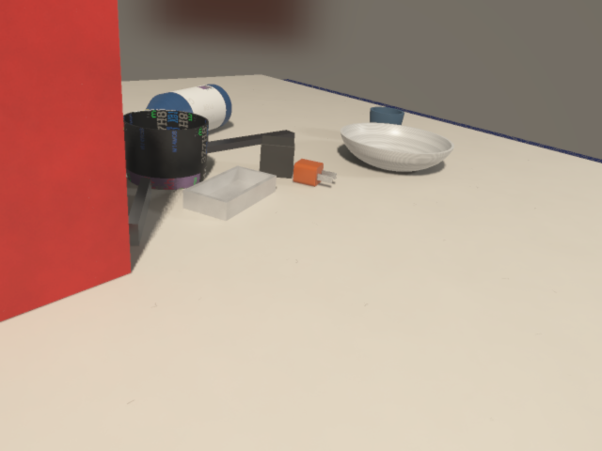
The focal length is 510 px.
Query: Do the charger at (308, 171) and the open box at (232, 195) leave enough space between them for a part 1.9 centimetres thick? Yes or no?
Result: yes
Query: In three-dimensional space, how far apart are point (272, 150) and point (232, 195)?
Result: ~7.9 centimetres
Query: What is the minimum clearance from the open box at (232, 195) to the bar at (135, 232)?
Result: ~2.7 centimetres
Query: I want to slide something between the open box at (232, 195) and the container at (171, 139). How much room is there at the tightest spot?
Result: ~2.1 centimetres
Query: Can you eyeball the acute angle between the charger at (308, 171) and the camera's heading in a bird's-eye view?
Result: ~71°
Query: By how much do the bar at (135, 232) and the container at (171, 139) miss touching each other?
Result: ~1.6 centimetres
